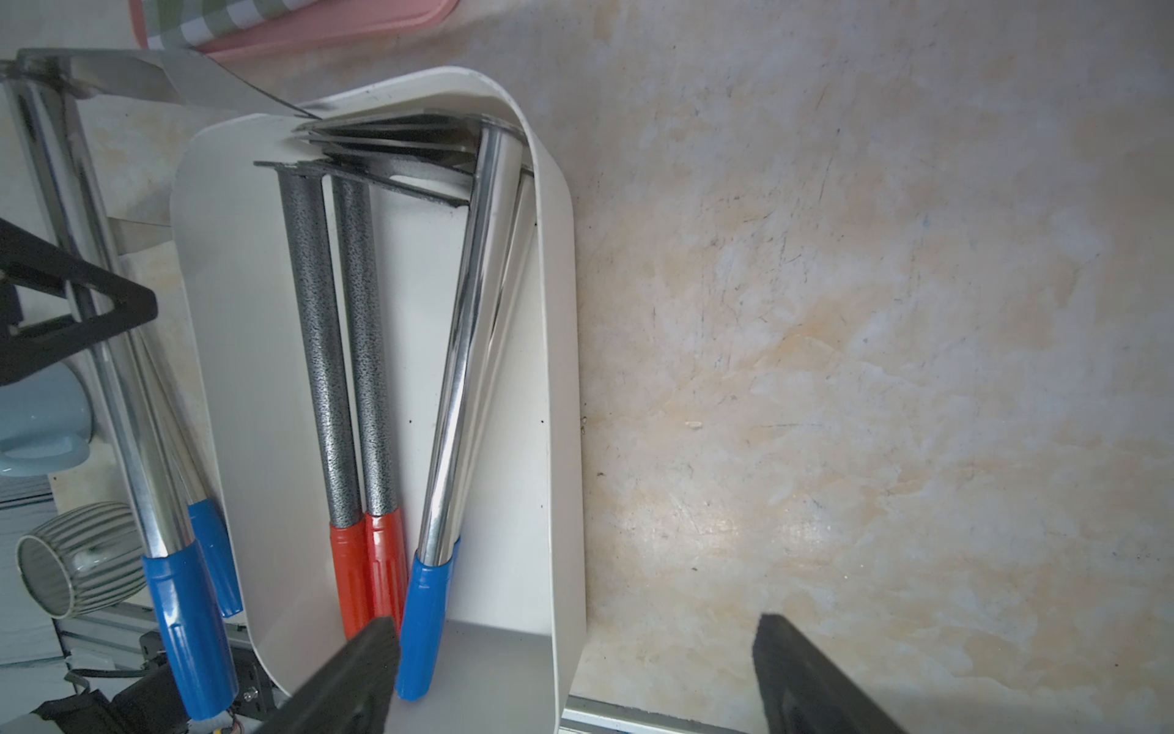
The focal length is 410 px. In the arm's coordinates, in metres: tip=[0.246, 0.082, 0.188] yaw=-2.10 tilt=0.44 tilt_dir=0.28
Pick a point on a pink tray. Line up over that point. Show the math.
Pink tray: at (331, 32)
Where the gripper would land: (673, 424)
Offset right in the image ≈ -0.245 m
Offset up in the image ≈ 0.247 m
Image right, in the arm's axes = (cos(yaw), sin(yaw)) = (cos(-2.10), sin(-2.10)) = (-0.505, -0.863)
Image up, in the arm's axes = (-sin(yaw), cos(yaw)) = (0.863, -0.505)
Move = offset right × image right + offset up × image up = -0.245 × (-0.505, -0.863) + 0.247 × (0.863, -0.505) = (0.337, 0.087) m
Target = tip + move = (0.246, 0.082) + (0.337, 0.087) = (0.583, 0.169) m
Distance to move = √(0.337² + 0.087²) = 0.348 m
Lined up already (within 0.02 m)? 0.348 ≥ 0.02, so no
